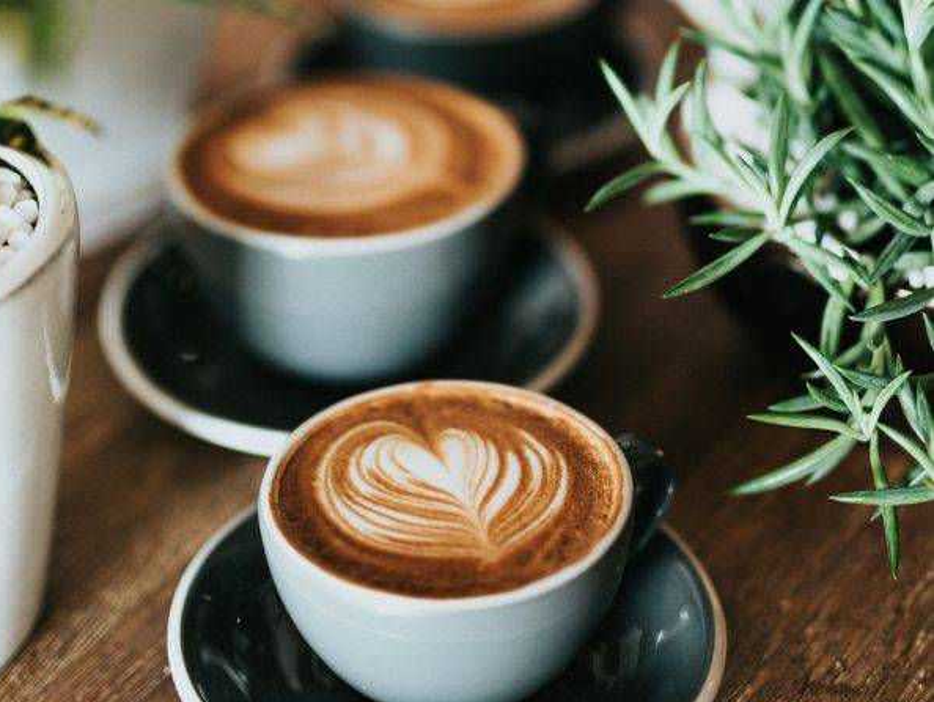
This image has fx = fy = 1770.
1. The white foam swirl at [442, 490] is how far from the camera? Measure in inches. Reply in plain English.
The camera is 18.0 inches from the white foam swirl at [442, 490].
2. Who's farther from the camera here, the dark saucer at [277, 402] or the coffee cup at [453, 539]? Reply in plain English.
It would be the dark saucer.
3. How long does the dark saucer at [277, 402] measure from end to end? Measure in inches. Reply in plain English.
I'd put the dark saucer at [277, 402] at 6.4 inches.
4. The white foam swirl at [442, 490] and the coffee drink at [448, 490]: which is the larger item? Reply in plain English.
It's the coffee drink.
